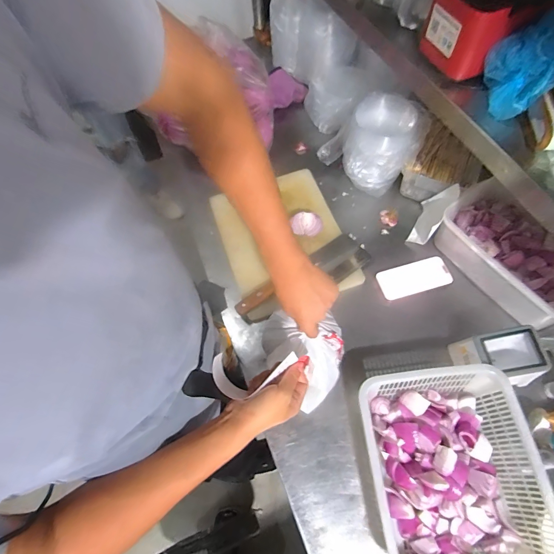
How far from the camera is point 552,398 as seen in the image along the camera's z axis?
1.969 ft

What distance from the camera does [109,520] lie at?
0.346 metres

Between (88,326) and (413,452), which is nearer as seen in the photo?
(88,326)

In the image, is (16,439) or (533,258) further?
(533,258)

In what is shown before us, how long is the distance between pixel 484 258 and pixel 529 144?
24.4 centimetres

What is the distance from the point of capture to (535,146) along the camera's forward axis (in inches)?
19.37

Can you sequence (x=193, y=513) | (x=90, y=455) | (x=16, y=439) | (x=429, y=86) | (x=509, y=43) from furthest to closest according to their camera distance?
(x=193, y=513) > (x=429, y=86) > (x=509, y=43) > (x=90, y=455) > (x=16, y=439)

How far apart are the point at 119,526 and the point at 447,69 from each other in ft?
2.538

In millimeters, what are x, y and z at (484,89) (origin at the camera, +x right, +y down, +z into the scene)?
(331, -294, 565)

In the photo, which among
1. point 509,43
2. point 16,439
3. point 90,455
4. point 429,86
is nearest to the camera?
point 16,439

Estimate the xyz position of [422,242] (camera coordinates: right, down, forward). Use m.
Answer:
(0.336, -0.075, 0.788)

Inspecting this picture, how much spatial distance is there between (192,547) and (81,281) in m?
1.058

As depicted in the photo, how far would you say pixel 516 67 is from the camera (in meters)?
0.510

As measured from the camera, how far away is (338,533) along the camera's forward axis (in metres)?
0.537

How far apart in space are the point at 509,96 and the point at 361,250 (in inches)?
14.81

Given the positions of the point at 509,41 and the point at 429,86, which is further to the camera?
the point at 429,86

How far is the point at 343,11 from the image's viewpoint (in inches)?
28.74

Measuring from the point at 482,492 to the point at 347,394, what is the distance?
10.36 inches

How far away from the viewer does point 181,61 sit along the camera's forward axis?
32.3cm

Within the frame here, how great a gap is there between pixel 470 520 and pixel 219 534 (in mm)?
786

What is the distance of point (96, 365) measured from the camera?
25.1 centimetres

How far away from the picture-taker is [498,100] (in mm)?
529

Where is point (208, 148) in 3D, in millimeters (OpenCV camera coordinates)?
(-75, -139, 389)
